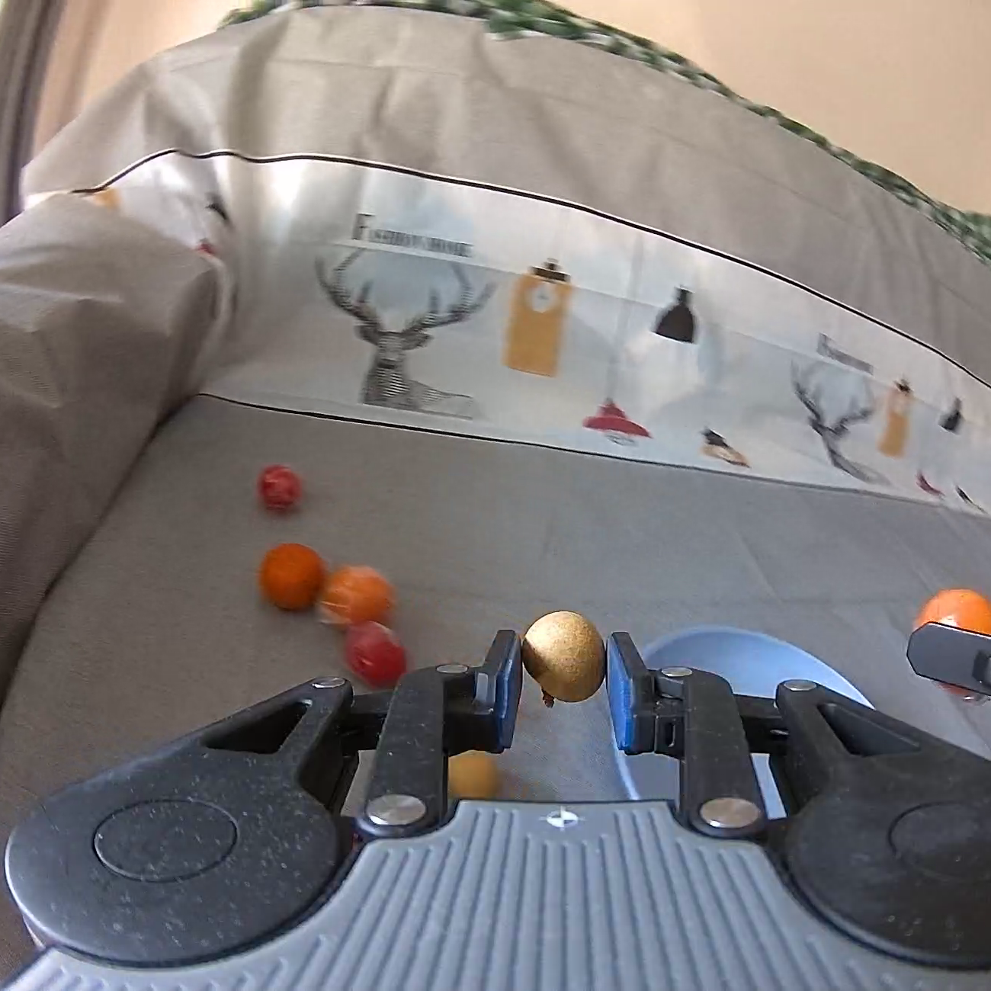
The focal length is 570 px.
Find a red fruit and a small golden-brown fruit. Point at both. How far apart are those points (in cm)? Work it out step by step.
Red fruit: pixel (373, 648), depth ≈ 26.8 cm
Small golden-brown fruit: pixel (563, 648), depth ≈ 13.9 cm
Gap in the image plane ≈ 10.3 cm
Depth gap = 26.8 - 13.9 = 12.9 cm
Distance = sqrt(gap in the image plane^2 + depth gap^2) = sqrt(10.3^2 + 12.9^2) = 16.5 cm
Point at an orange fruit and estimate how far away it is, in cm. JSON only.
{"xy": [292, 569], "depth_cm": 28.4}
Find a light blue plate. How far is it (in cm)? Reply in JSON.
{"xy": [754, 662], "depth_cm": 35.7}
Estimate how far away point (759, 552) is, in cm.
50.4
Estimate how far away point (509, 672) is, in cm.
11.4
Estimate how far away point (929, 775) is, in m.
0.06
